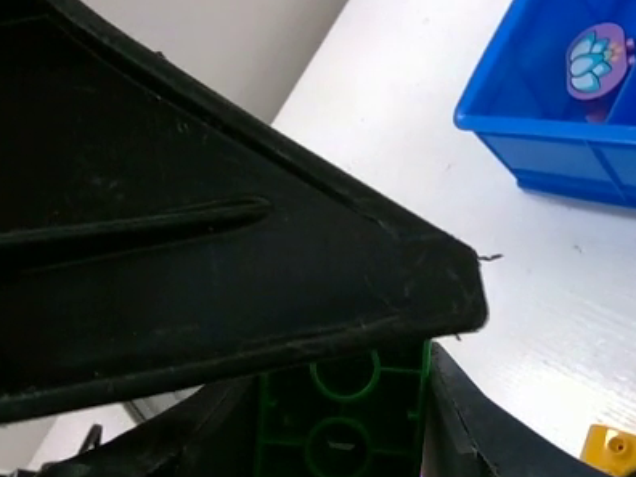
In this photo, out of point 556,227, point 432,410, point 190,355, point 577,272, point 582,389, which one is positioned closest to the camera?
point 190,355

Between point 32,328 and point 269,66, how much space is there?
2.399 ft

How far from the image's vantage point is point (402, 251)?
0.09m

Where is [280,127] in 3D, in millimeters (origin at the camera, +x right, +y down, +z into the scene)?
(-41, -124, 723)

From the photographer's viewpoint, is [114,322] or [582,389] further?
[582,389]

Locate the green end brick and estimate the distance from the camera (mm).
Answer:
(336, 444), 120 mm

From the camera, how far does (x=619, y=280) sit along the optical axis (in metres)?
0.35

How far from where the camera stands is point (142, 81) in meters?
0.10

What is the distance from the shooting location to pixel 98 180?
94 millimetres

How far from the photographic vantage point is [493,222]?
44.3 centimetres

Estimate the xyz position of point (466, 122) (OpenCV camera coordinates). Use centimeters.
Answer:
(9.1, -7.1, 38.4)

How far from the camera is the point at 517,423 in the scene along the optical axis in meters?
0.09

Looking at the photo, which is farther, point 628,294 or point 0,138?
point 628,294

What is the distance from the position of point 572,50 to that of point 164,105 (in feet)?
1.25

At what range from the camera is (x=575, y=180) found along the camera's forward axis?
383mm

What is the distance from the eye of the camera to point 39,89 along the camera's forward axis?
97mm

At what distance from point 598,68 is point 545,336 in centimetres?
17.2

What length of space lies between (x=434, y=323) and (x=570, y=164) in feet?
1.02
